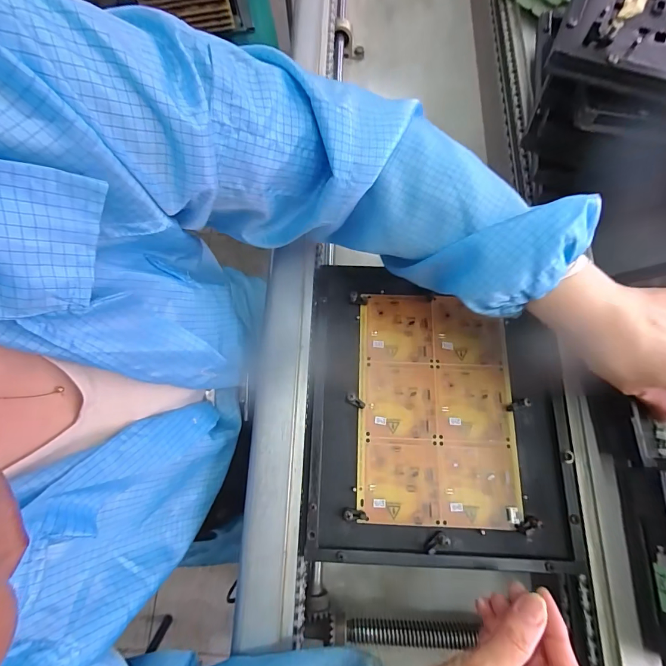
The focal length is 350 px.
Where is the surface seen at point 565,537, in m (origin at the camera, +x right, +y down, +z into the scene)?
(0.196, 0.172, 0.299)

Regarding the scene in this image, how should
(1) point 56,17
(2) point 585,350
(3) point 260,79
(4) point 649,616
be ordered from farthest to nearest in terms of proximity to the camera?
(4) point 649,616 > (2) point 585,350 > (3) point 260,79 > (1) point 56,17

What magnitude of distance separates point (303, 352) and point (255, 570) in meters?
0.187

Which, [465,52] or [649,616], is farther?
[465,52]

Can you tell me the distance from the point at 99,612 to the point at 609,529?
39.3 centimetres

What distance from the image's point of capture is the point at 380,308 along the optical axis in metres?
0.362

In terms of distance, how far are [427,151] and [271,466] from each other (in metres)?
0.278

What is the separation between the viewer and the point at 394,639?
1.119 ft

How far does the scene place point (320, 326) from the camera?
0.365m

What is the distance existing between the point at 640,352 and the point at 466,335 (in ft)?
0.470

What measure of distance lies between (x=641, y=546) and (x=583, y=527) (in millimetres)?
37

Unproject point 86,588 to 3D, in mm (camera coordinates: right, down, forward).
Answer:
(-163, 169, 234)

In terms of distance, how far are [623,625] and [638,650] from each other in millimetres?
16

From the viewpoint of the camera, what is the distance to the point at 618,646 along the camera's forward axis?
0.283 m

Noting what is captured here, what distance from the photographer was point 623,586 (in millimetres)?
291

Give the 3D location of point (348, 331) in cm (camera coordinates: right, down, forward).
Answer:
(1.5, -0.2, 35.9)

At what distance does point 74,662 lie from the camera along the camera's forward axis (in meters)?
0.203

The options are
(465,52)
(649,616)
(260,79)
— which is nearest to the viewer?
(260,79)

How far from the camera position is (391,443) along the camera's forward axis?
324 mm

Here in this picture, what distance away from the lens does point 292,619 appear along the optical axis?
285 millimetres

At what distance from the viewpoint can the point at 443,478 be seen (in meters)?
0.315

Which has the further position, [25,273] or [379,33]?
[379,33]
